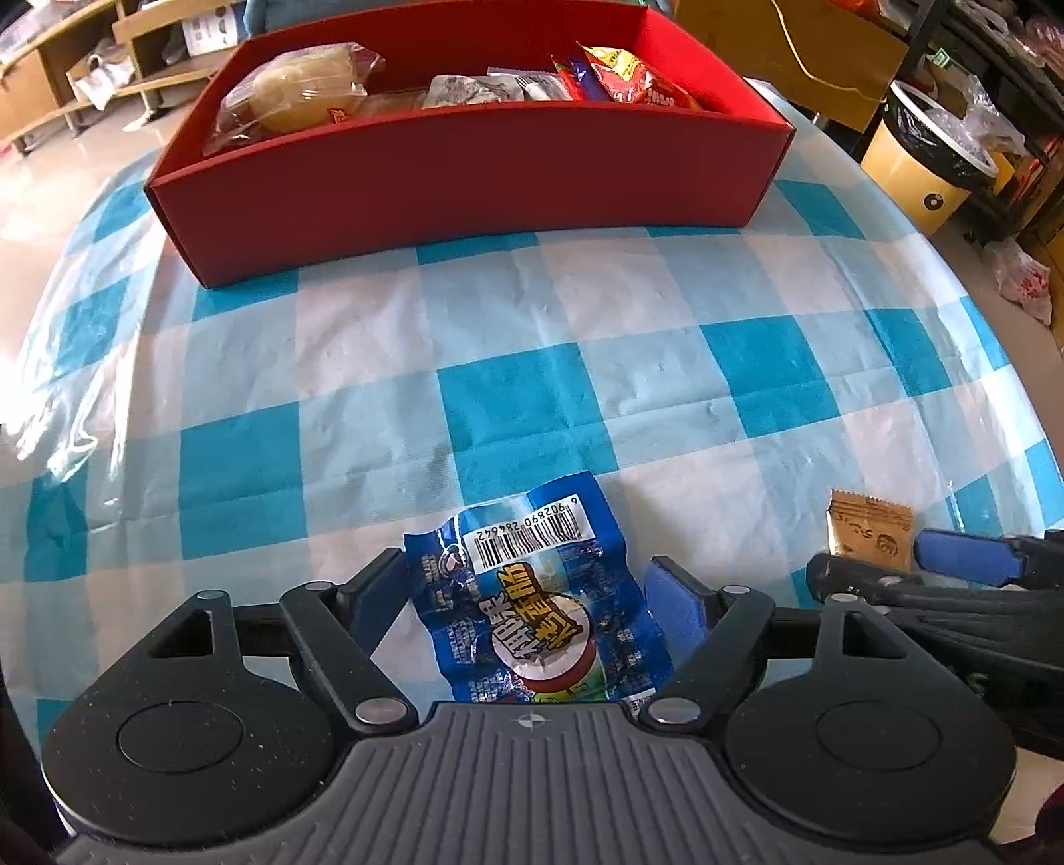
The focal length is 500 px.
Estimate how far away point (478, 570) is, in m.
0.14
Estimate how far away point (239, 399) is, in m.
0.17
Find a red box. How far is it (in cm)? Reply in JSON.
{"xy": [371, 184], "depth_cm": 16.8}
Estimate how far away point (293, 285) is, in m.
0.19
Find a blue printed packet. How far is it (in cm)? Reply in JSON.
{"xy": [530, 602], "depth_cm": 13.5}
